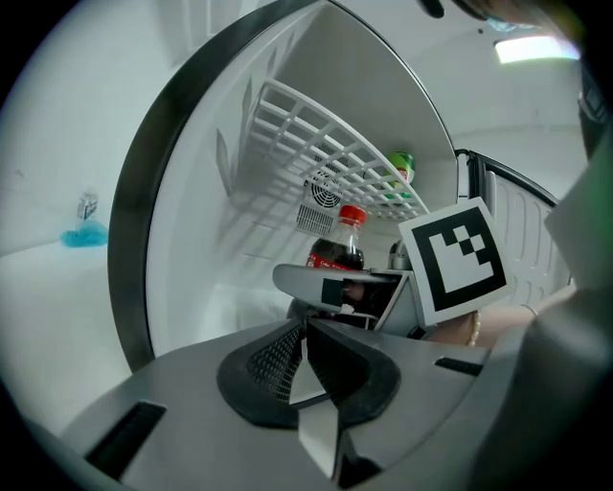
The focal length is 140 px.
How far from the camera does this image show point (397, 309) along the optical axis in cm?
7.5

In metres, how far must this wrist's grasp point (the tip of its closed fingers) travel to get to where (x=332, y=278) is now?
0.033

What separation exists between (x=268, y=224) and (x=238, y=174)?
105 millimetres

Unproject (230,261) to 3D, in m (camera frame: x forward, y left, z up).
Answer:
(0.242, 0.137, -0.027)

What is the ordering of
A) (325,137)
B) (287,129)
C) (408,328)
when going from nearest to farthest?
(408,328), (325,137), (287,129)

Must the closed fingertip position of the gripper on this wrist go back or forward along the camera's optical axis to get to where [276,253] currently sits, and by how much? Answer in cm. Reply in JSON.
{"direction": "forward", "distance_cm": 17.3}

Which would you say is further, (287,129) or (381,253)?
(381,253)

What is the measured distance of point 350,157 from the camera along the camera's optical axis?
0.495 feet

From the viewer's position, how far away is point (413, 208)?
220 mm

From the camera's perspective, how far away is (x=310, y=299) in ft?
0.364

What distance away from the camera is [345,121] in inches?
9.27

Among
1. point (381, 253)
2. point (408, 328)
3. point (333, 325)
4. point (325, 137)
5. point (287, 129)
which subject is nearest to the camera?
point (408, 328)

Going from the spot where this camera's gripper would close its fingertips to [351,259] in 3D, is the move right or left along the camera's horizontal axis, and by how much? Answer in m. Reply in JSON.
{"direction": "right", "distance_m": 0.037}

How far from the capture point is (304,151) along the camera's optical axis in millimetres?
162

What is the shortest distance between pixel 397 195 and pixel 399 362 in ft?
0.757

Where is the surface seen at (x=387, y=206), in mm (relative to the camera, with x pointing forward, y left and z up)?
(266, -164, 81)

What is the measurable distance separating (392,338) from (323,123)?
1.200 feet

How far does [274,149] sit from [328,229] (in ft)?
0.672

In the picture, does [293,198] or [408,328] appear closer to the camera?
[408,328]

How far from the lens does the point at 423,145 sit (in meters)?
0.215

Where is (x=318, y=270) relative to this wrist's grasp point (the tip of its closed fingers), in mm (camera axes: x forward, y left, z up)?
(1, -1, 34)

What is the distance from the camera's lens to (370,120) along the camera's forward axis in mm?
212

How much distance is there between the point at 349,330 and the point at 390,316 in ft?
0.091

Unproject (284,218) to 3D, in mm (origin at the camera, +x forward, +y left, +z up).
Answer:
(278, 42, 55)

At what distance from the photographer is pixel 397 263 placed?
0.093 m

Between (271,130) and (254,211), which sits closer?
(271,130)

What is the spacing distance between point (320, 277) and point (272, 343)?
57 mm
